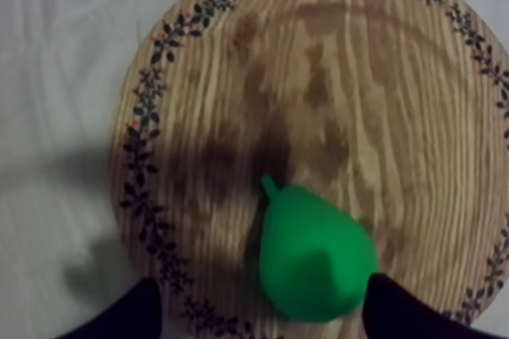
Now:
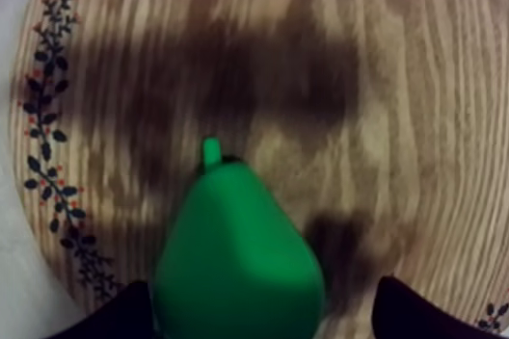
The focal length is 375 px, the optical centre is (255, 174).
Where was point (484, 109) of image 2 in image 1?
[445, 144]
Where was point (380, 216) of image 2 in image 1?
[377, 223]
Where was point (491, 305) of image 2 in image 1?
[469, 290]
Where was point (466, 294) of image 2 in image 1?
[448, 281]
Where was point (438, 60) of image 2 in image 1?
[409, 114]
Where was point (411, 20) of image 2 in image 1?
[389, 88]
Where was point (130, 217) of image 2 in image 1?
[202, 228]
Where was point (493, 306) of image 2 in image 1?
[471, 290]
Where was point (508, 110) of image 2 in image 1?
[463, 144]
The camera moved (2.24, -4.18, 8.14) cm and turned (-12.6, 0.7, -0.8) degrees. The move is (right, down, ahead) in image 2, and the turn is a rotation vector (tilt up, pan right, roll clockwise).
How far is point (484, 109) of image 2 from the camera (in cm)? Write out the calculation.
Match in image 1: (445, 144)
Lens distortion: too large to triangulate
Depth ~ 16.5 cm
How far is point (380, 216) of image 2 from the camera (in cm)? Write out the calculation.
Match in image 1: (377, 223)
Lens distortion: too large to triangulate
Depth ~ 17.9 cm
